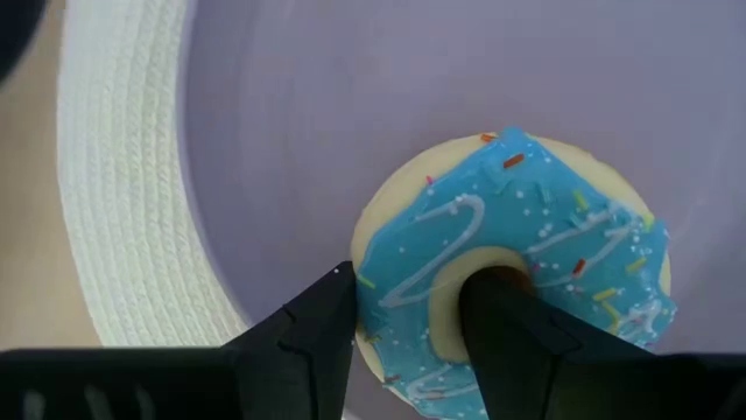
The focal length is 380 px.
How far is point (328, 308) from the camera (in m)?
0.07
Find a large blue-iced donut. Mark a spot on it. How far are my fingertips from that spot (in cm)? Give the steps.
Where the fingertips would meet: pixel (410, 279), depth ≈ 11.0 cm
Large blue-iced donut: pixel (525, 233), depth ≈ 7.7 cm
Ahead = object depth - fingertip depth = 7.7 - 11.0 = -3.3 cm
Right of the fingertips ≈ 2.0 cm
Down from the fingertips ≈ -1.5 cm
Straight-line distance = sqrt(ahead^2 + right^2 + down^2) = sqrt((-3.3)^2 + 2.0^2 + (-1.5)^2) = 4.1 cm
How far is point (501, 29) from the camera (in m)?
0.10
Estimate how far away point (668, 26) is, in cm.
9.8
